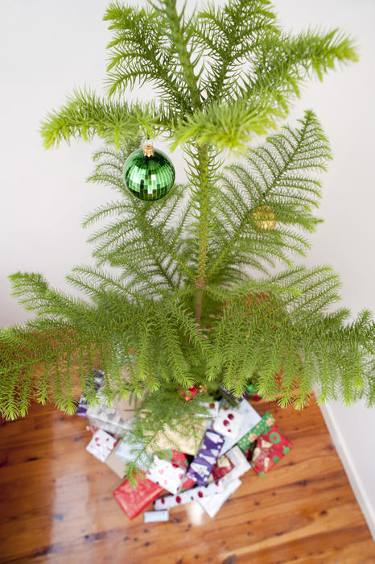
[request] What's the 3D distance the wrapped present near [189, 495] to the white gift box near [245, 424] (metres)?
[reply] 0.389
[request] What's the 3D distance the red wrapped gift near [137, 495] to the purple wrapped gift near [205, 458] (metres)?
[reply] 0.341
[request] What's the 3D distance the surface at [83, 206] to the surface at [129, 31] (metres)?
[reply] 0.995
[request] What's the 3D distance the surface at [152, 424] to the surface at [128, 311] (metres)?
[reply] 0.465
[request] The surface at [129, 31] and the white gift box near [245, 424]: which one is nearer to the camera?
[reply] surface at [129, 31]
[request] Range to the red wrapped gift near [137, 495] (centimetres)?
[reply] 174.4
